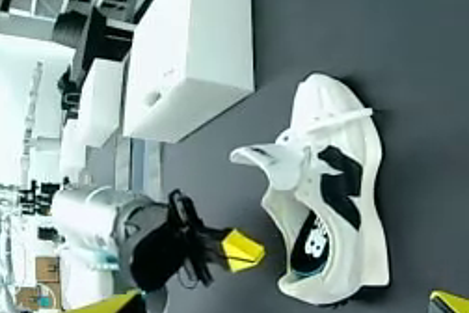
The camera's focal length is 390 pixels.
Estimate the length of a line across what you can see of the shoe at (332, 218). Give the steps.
True size: about 24.0 cm
Endpoints: (292, 110), (359, 290)
Size in the image = sqrt((359 - 292)^2 + (290 - 110)^2) = 192 px
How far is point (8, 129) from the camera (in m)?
3.813
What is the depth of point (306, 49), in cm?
60.2
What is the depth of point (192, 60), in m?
0.626
